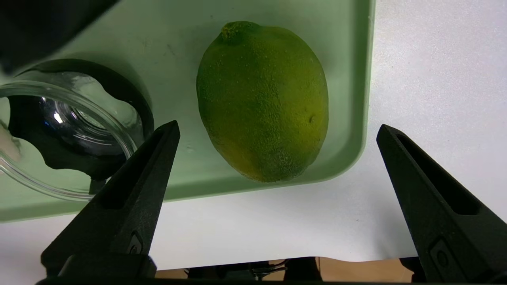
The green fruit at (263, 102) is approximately 58 mm in width.
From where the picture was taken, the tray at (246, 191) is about 209 mm away.
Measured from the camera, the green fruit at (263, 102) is 100 mm away.
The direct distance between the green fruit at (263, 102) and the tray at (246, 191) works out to 123 mm.
